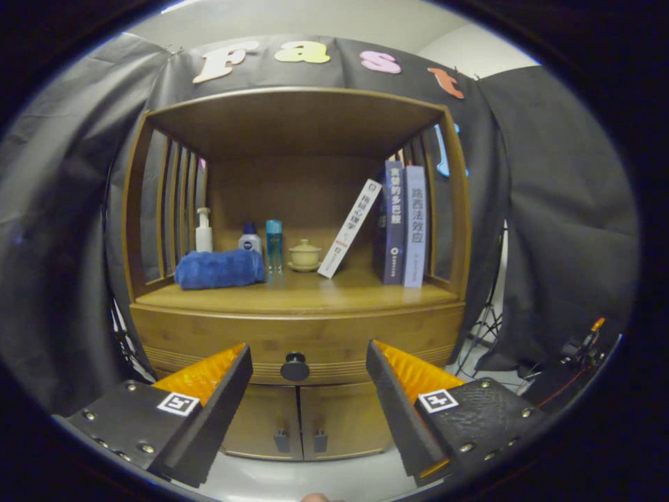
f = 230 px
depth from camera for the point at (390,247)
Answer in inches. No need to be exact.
Somewhere near 17 in.
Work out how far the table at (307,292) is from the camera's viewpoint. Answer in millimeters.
Roughly 375 mm from the viewpoint.
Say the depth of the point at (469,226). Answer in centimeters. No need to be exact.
It's about 32 cm away.
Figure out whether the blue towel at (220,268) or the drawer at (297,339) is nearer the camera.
The drawer.
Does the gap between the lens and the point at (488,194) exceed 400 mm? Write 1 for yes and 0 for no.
1
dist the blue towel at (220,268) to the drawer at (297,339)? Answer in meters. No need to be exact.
roughly 0.20 m
